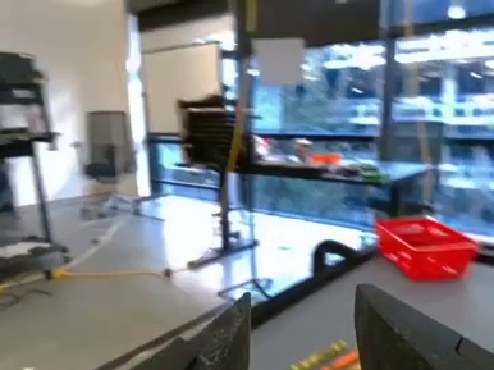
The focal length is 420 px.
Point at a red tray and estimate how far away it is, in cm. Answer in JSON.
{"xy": [430, 251], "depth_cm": 61.4}
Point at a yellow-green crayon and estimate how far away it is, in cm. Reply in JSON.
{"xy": [323, 356], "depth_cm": 43.5}
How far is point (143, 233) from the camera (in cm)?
383.8
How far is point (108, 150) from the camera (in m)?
4.163
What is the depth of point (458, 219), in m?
3.212
